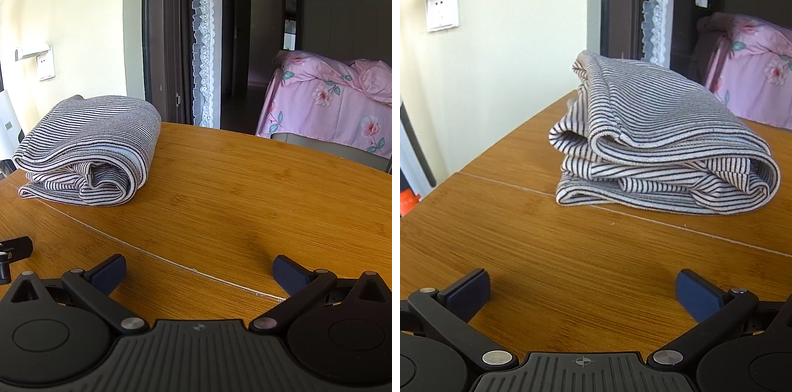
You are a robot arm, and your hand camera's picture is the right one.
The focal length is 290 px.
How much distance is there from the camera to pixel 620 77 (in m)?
0.223

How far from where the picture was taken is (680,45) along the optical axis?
3.200 meters

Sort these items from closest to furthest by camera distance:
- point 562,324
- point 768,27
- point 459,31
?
point 562,324, point 459,31, point 768,27

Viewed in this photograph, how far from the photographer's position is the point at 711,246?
0.610ft

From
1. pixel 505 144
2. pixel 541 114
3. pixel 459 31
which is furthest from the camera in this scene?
pixel 459 31

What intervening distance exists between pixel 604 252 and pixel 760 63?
115.6 centimetres

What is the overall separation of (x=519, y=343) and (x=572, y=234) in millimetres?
83

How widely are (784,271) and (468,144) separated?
750mm

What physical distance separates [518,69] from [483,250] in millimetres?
499

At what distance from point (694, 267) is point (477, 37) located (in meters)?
0.623

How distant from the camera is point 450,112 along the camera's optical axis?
2.212ft

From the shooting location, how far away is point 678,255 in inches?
7.05

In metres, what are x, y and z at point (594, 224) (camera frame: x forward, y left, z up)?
(0.200, 0.001, -0.020)

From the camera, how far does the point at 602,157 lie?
0.613ft

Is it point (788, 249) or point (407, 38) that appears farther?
point (407, 38)

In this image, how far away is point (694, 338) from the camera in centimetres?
6.9

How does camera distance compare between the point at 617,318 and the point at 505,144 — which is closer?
the point at 617,318

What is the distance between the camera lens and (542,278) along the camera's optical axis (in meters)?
0.162

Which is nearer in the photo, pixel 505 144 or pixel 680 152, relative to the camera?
pixel 680 152

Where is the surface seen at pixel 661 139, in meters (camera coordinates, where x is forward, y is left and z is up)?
(0.190, -0.044, 0.038)

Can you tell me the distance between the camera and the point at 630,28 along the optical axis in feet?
1.772

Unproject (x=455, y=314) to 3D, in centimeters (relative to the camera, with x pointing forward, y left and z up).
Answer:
(10.1, 5.6, -4.8)

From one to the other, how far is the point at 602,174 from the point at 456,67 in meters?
0.591
